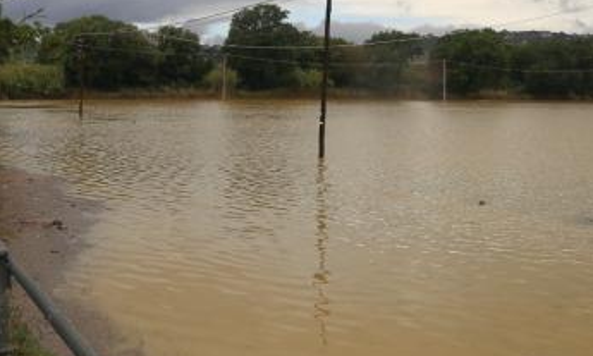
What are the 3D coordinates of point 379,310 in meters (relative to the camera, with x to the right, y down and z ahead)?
(0.92, 1.51, 9.33)

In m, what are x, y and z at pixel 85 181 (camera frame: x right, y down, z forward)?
(-5.29, 0.09, 19.59)

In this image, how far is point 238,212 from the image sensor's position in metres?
15.5

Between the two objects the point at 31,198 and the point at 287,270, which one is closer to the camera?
the point at 287,270

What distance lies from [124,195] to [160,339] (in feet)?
31.9

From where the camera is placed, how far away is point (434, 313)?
9287 mm

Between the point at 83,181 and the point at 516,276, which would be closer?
the point at 516,276

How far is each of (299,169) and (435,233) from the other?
1010 cm

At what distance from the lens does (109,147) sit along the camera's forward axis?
29.9 m

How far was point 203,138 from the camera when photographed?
35.6 m

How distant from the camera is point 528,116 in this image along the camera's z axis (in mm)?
69969

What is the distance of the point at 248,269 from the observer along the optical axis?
35.7 ft

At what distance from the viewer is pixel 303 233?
1369cm

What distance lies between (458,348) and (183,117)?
48.3m

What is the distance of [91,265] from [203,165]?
13125 millimetres

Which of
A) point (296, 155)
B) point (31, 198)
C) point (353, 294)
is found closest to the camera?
point (353, 294)

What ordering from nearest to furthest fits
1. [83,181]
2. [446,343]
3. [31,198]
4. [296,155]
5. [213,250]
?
[446,343]
[213,250]
[31,198]
[83,181]
[296,155]

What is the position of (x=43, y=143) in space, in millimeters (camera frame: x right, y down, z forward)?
(-10167, -1385, 31378)

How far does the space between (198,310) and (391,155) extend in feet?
70.8

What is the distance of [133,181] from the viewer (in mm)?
19611

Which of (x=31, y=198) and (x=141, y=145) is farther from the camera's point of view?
(x=141, y=145)

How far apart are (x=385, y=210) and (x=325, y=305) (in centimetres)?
743

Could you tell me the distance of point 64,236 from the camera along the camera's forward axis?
12465mm
